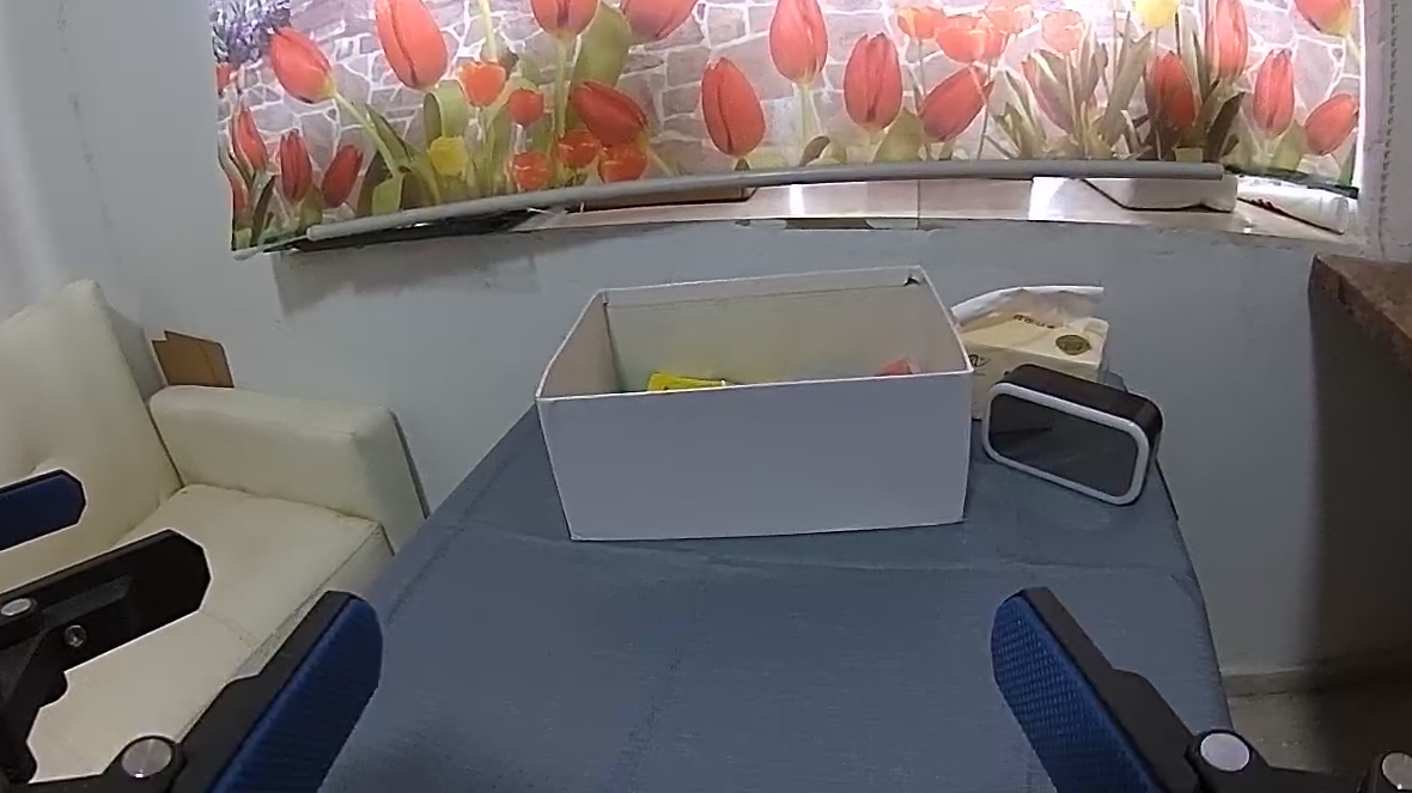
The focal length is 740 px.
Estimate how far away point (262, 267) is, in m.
1.031
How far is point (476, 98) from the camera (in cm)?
75.7
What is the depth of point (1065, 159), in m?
0.654
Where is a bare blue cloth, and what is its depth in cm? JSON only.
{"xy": [737, 792], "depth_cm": 32.9}
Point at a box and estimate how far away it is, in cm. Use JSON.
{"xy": [810, 441], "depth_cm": 46.7}
